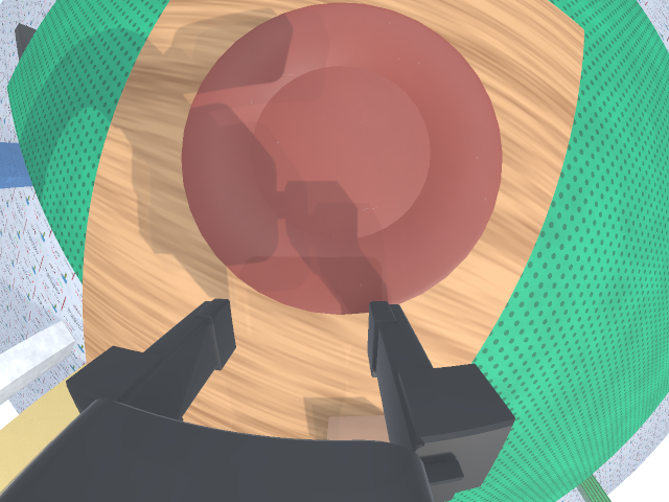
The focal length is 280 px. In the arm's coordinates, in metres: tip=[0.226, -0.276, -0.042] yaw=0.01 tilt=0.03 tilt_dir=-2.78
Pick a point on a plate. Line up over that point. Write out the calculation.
Plate: at (341, 158)
Spot straight below the gripper: (306, 305)
Error right in the image ~ 0.020 m
Error up in the image ~ 0.078 m
Image right, in the arm's axes = (cos(yaw), sin(yaw)) = (cos(0.01), sin(0.01)) = (1.000, 0.010)
Image up, in the arm's axes = (-sin(yaw), cos(yaw)) = (-0.010, 1.000)
Move = error right * image right + error up * image up = 0.020 * (1.000, 0.010) + 0.078 * (-0.010, 1.000) = (0.019, 0.078) m
New position = tip + move = (0.226, -0.276) + (0.019, 0.078) = (0.245, -0.198) m
Distance to move = sqrt(0.019**2 + 0.078**2) = 0.080 m
Lined up already (within 0.02 m)? 0.080 >= 0.02, so no
